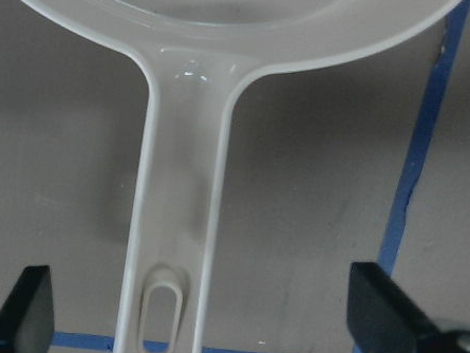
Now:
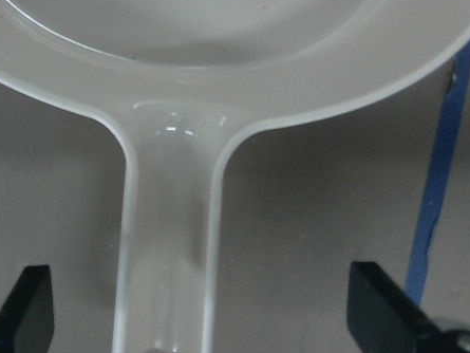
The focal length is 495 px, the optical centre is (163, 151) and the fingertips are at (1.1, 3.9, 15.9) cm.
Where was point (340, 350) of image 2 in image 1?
[321, 294]
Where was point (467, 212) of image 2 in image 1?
[445, 175]
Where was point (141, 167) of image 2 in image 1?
[161, 101]
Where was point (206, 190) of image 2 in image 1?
[216, 129]
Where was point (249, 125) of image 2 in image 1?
[257, 69]
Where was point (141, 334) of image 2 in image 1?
[153, 254]
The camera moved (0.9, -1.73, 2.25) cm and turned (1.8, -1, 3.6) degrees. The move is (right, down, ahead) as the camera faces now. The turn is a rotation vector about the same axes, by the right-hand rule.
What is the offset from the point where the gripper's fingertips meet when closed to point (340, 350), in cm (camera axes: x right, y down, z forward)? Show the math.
In image 1: (321, 294)
Lens distortion: small
With the camera's turn undone = (321, 294) rotated by (-1.8, 1, -3.6) degrees = (341, 301)
Disparity in y = 301 − 350 = -49 px
Pixels from centre = 301 − 151 = 150 px
Depth = (focal length × move down − pixels from centre × move ahead) ÷ disparity = (495 × (-1.73) − 150 × 2.25) ÷ (-49) = (-856.35 − 337.5) ÷ (-49) = -1193.85 ÷ (-49) = 24.4 cm
Right of the camera = (x − centre x) × depth ÷ focal length = (340 − 163) × 24.4 ÷ 495 = 8.7 cm
Down from the camera = (y − centre y) × depth ÷ focal length = (350 − 151) × 24.4 ÷ 495 = 9.8 cm
From the fingertips = (right, down, depth) − fingertips = (8.7, 9.8, 24.4) − (1.1, 3.9, 15.9) = (7.6, 5.9, 8.5) cm
Would the fingertips close on that exact spot? no
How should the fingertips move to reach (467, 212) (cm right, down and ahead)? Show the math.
In image 1: (445, 175)
Lens distortion: small
With the camera's turn undone = (445, 175) rotated by (-1.8, 1, -3.6) degrees = (458, 173)
Disparity in y = 173 − 212 = -39 px
Pixels from centre = 173 − 151 = 22 px
Depth = (focal length × move down − pixels from centre × move ahead) ÷ disparity = (495 × (-1.73) − 22 × 2.25) ÷ (-39) = (-856.35 − 49.5) ÷ (-39) = -905.85 ÷ (-39) = 23.2 cm
Right of the camera = (x − centre x) × depth ÷ focal length = (467 − 163) × 23.2 ÷ 495 = 14.2 cm
Down from the camera = (y − centre y) × depth ÷ focal length = (212 − 151) × 23.2 ÷ 495 = 2.9 cm
From the fingertips = (right, down, depth) − fingertips = (14.2, 2.9, 23.2) − (1.1, 3.9, 15.9) = (13.1, -1.0, 7.3) cm
Would the fingertips close on that exact spot? no
